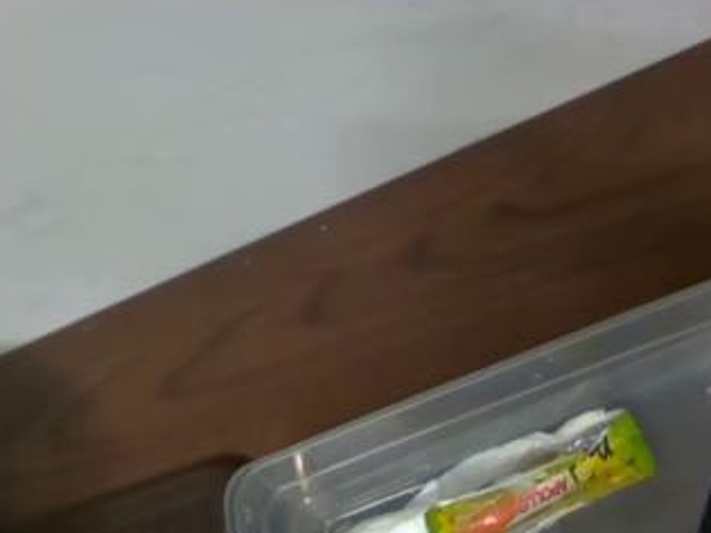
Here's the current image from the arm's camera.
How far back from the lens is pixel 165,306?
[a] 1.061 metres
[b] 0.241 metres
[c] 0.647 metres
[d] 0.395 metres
c
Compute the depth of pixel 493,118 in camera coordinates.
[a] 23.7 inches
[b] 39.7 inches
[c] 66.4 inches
a
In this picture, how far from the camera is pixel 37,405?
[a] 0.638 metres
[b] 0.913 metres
a
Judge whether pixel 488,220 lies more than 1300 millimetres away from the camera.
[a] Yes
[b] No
b
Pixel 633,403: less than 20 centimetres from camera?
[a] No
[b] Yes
a
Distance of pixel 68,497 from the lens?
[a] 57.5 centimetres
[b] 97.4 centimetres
a
